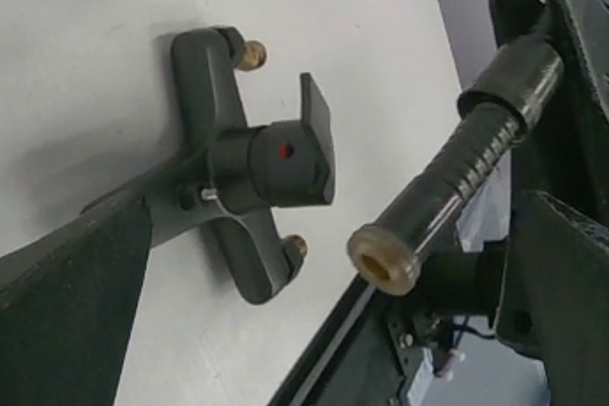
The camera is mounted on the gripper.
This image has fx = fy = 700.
The brass end nut: how wide? Roughly is fine. 17 mm
Now determine: the fitting or the brass end nut, which is farther from the camera? the fitting
